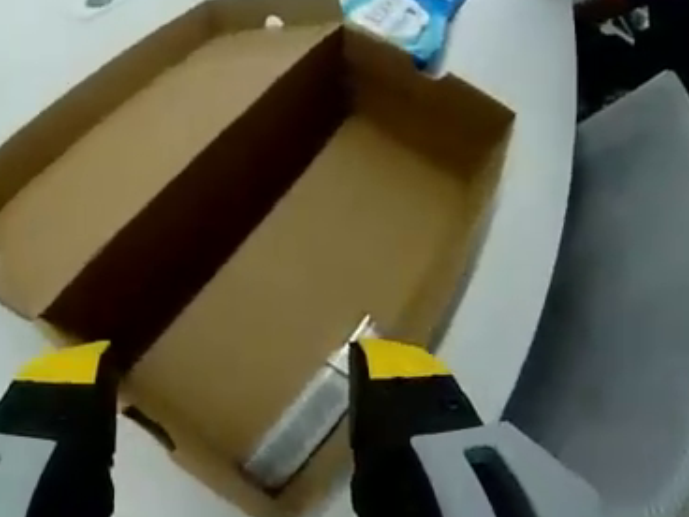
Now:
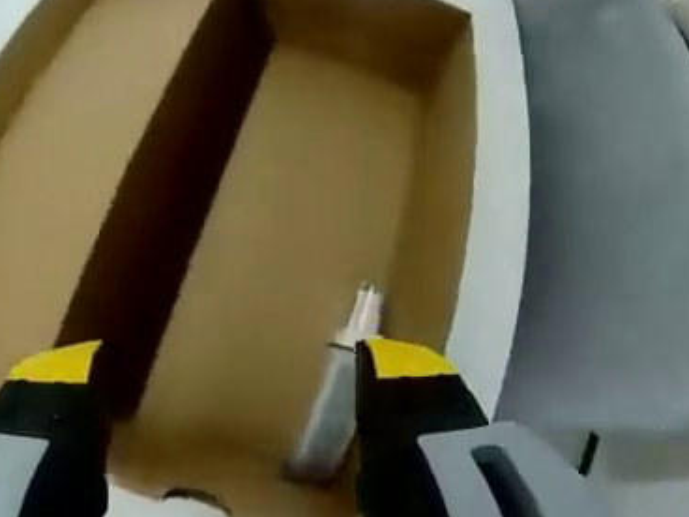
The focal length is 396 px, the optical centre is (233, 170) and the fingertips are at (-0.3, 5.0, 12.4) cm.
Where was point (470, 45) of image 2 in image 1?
[508, 140]
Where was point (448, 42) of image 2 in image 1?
[492, 136]
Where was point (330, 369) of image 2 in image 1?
[312, 384]
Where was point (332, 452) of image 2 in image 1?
[288, 461]
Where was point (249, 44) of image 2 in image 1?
[325, 109]
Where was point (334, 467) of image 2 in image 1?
[281, 476]
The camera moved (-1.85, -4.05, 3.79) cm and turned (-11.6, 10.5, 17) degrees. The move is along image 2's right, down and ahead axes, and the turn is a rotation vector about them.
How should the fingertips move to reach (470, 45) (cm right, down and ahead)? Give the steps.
Same point in image 1: (508, 140)
Lens distortion: too large to triangulate
Depth by eye ≈ 19.6 cm
Right of the camera ≈ 14.1 cm
Down from the camera ≈ -7.4 cm
Offset = (right, down, depth) − fingertips = (14.1, -7.4, 19.6) − (-0.3, 5.0, 12.4) = (14.4, -12.4, 7.2) cm
Between the fingers? no
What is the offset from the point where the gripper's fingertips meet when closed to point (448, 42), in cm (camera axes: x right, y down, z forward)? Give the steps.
Same point in image 1: (492, 136)
Lens distortion: too large to triangulate
Depth by eye ≈ 22.6 cm
Right of the camera ≈ 14.3 cm
Down from the camera ≈ -8.6 cm
Offset = (right, down, depth) − fingertips = (14.3, -8.6, 22.6) − (-0.3, 5.0, 12.4) = (14.6, -13.6, 10.2) cm
Between the fingers? no
